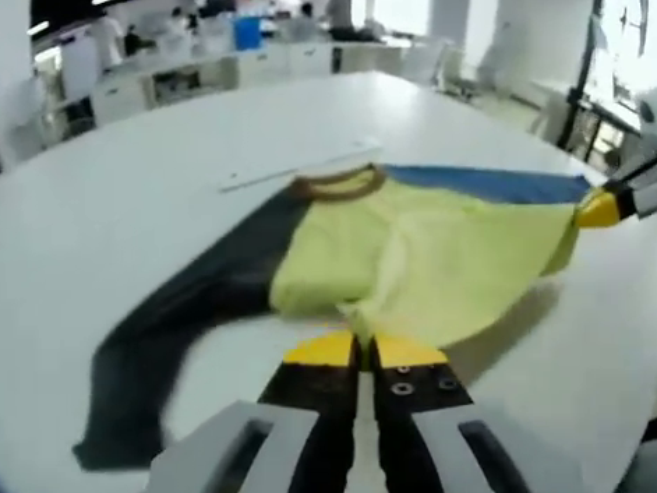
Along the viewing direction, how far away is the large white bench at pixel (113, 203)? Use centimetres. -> About 38.9 centimetres
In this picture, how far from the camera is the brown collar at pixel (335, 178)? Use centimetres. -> About 41.2 centimetres
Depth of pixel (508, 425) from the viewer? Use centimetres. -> About 5.3 centimetres
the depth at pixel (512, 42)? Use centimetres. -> About 316.5 centimetres
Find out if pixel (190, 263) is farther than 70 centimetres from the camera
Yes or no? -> No
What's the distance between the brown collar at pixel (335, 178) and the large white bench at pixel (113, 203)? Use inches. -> About 14.4 inches
